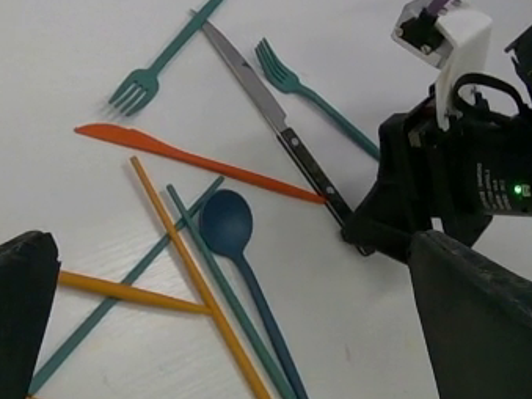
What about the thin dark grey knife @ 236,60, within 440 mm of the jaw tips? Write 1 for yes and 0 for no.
1
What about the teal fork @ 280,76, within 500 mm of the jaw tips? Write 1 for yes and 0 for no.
1
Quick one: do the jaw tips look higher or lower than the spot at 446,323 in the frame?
higher
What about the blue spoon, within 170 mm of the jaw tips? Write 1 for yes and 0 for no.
0
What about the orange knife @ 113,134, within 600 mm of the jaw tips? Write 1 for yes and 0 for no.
1
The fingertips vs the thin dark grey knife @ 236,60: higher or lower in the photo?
lower
